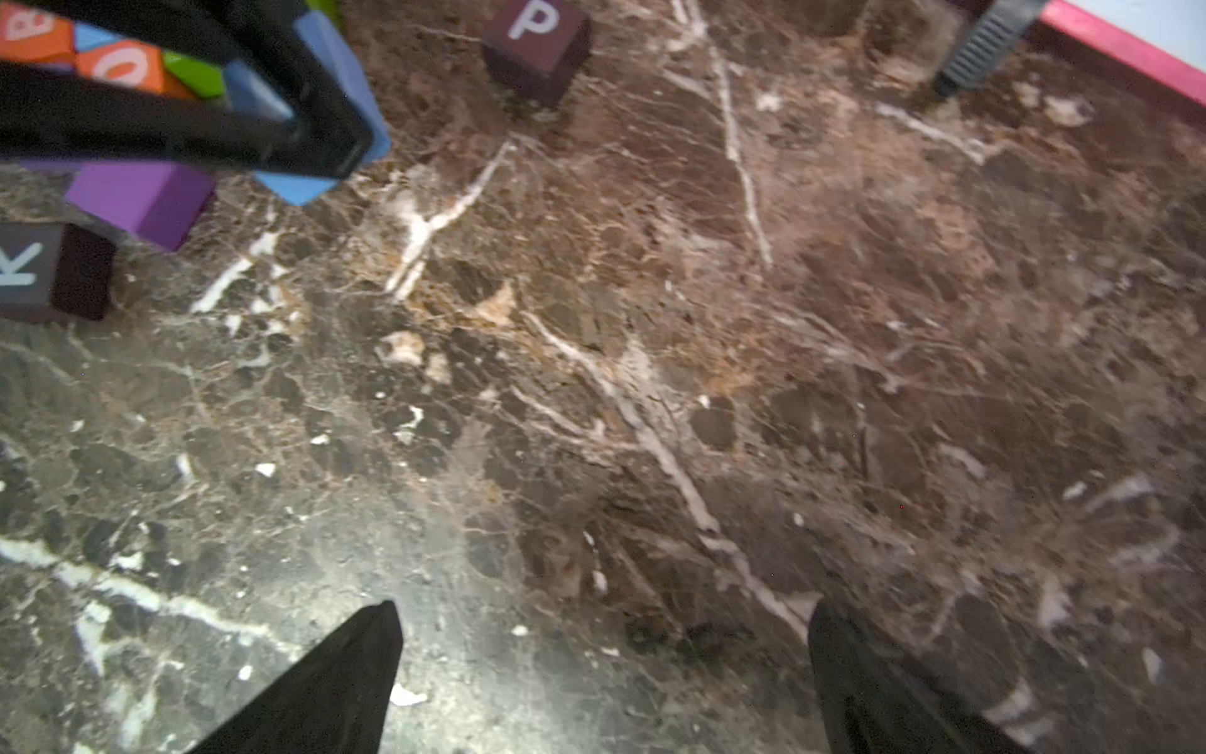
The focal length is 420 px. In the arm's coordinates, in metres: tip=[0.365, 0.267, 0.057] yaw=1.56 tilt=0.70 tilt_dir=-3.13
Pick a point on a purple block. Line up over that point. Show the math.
Purple block: pixel (140, 196)
Spot straight below the gripper: (601, 588)
Error right in the picture ≈ -0.159 m
Error up in the picture ≈ 0.119 m
Picture right, in the arm's axes = (cos(yaw), sin(yaw)) = (cos(1.56), sin(1.56)) = (0.011, 1.000)
Picture up, in the arm's axes = (-sin(yaw), cos(yaw)) = (-1.000, 0.011)
Move = error right * picture right + error up * picture up = -0.159 * (0.011, 1.000) + 0.119 * (-1.000, 0.011) = (-0.121, -0.158) m
New position = tip + move = (0.365, 0.267) + (-0.121, -0.158) = (0.244, 0.109) m
Length of the move = sqrt((-0.121)^2 + (-0.158)^2) = 0.199 m
Lined up before the move (within 0.02 m)? 0.199 >= 0.02, so no
